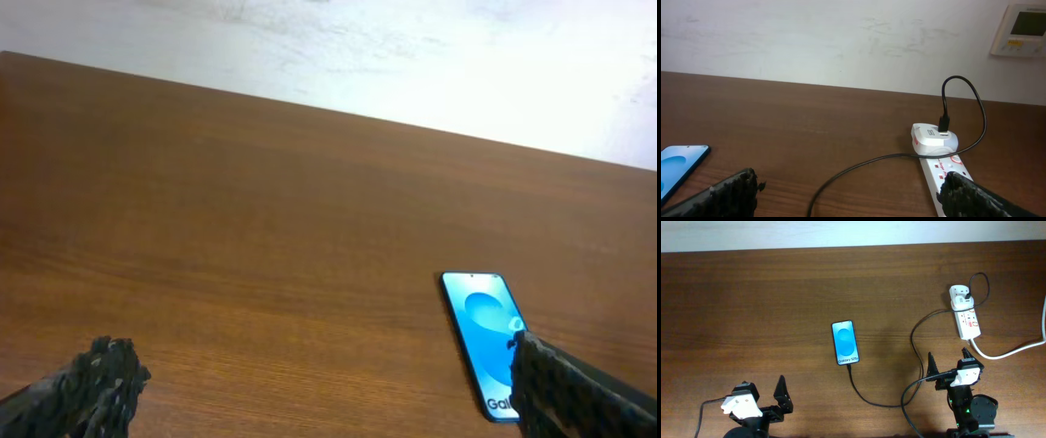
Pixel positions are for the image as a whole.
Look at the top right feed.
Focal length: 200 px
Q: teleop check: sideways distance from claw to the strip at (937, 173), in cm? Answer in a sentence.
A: That's 13.1 centimeters right.
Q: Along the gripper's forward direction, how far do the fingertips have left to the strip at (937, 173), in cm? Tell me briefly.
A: About 15.9 centimeters along the axis.
